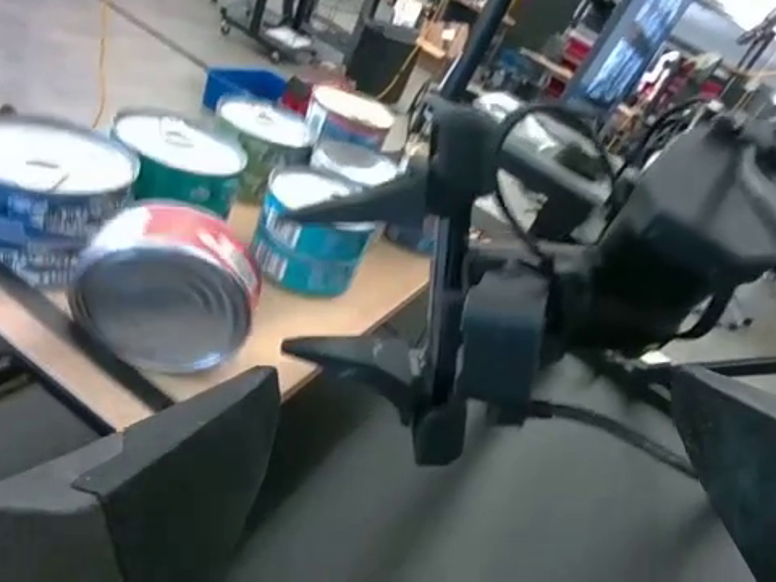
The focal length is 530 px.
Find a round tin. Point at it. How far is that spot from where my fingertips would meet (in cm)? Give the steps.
Where the fingertips would meet: pixel (480, 387), depth ≈ 11.0 cm
Round tin: pixel (165, 285), depth ≈ 25.1 cm
Ahead = object depth − fingertip depth = 25.1 − 11.0 = 14.1 cm
Right of the fingertips ≈ -13.8 cm
Down from the fingertips ≈ -2.4 cm
Distance = √(ahead² + right² + down²) = √(14.1² + (-13.8)² + (-2.4)²) = 19.9 cm
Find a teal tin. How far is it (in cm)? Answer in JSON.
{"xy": [191, 159], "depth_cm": 34.1}
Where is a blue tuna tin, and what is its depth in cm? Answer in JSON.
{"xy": [41, 177], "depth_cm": 26.3}
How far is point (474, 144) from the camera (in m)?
0.231
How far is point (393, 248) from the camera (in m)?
0.510
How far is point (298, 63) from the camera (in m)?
4.156
